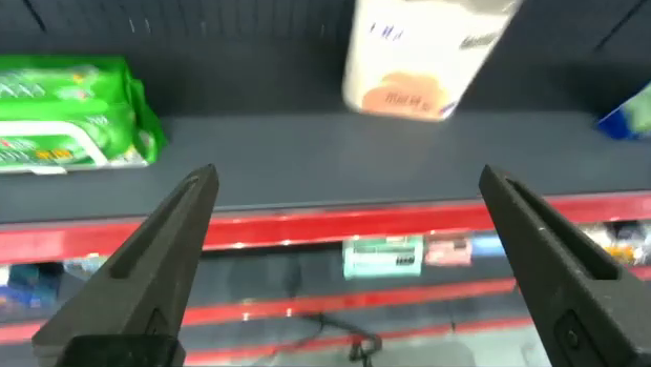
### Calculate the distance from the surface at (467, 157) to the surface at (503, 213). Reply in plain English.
Estimated: 36.3 cm.

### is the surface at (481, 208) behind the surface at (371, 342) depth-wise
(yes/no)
no

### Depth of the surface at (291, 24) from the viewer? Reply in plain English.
Maybe 52.7 cm.

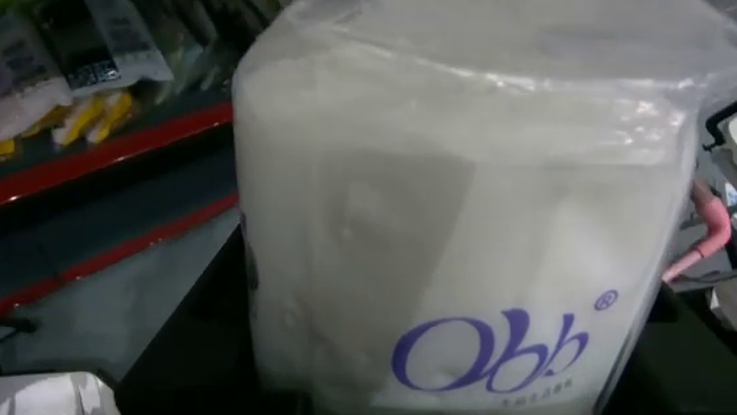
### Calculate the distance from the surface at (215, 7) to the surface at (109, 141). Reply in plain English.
Estimated: 31.5 cm.

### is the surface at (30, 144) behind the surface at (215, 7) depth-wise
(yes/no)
no

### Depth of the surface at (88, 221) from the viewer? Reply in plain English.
Maybe 102.8 cm.

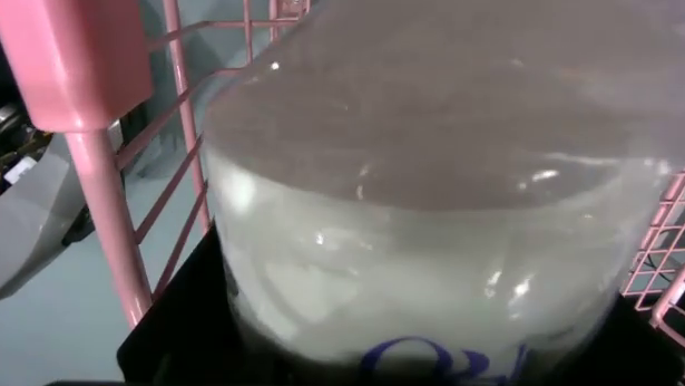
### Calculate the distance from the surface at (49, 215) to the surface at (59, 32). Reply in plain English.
Estimated: 71.0 cm.

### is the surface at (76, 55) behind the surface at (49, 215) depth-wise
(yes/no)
no

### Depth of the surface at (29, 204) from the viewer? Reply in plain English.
Maybe 61.1 cm.

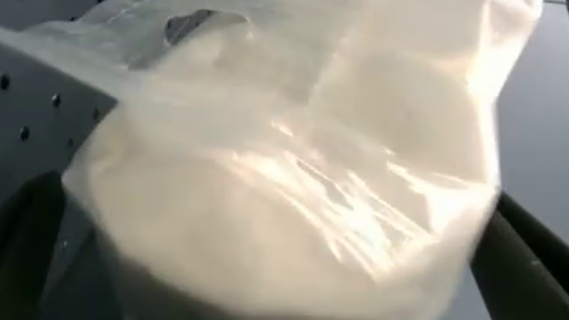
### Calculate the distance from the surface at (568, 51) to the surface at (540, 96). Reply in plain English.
Estimated: 7.8 cm.

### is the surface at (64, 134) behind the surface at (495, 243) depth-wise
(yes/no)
yes

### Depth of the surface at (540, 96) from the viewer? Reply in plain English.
Maybe 39.2 cm.

